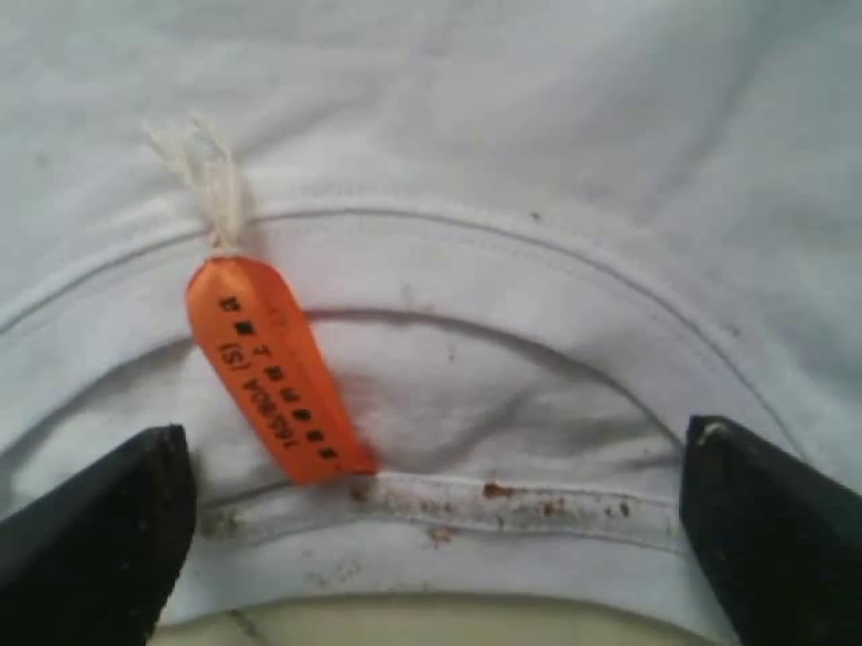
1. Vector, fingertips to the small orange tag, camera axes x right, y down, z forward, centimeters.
-3.2, -2.6, -0.8
